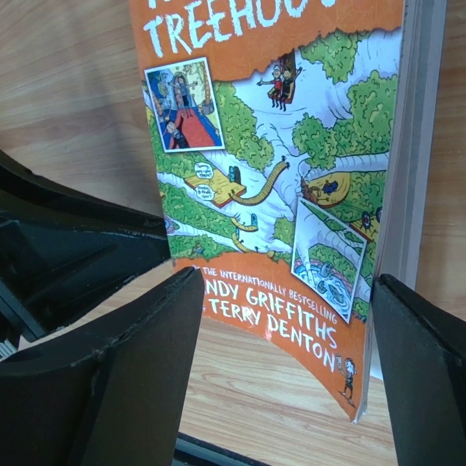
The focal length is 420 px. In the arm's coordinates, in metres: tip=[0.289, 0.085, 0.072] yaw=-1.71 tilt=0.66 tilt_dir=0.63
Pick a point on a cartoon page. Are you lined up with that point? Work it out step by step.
Cartoon page: at (268, 98)
Going straight down, the gripper lands at: (314, 250)
Offset right in the picture ≈ -0.019 m
Offset up in the picture ≈ 0.058 m
Picture right, in the arm's axes = (cos(yaw), sin(yaw)) = (cos(-1.71), sin(-1.71)) = (-0.139, -0.990)
Picture up, in the arm's axes = (-sin(yaw), cos(yaw)) = (0.990, -0.139)
Move = offset right * picture right + offset up * picture up = -0.019 * (-0.139, -0.990) + 0.058 * (0.990, -0.139) = (0.060, 0.011) m
Goal = tip + move = (0.289, 0.085) + (0.060, 0.011) = (0.349, 0.096) m
Distance to move = sqrt(0.060^2 + 0.011^2) = 0.061 m
Lined up (within 0.02 m)? 0.061 >= 0.02, so no
